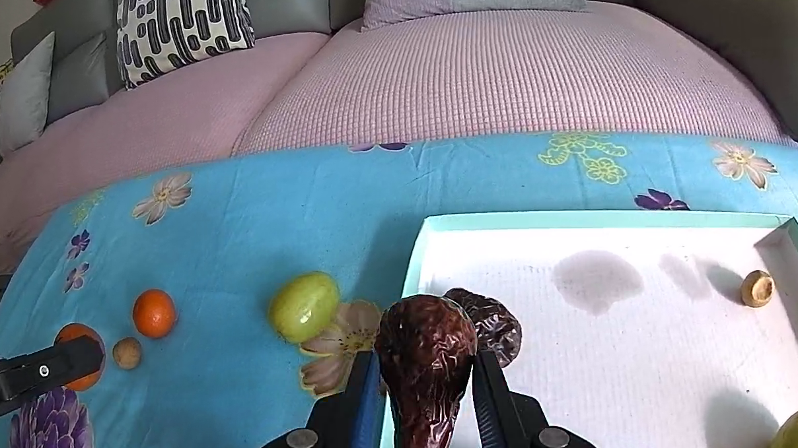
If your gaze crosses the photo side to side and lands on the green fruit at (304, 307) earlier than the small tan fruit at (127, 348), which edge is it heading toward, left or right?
left
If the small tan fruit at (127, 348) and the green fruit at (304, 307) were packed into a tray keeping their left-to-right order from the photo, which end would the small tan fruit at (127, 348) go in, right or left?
left
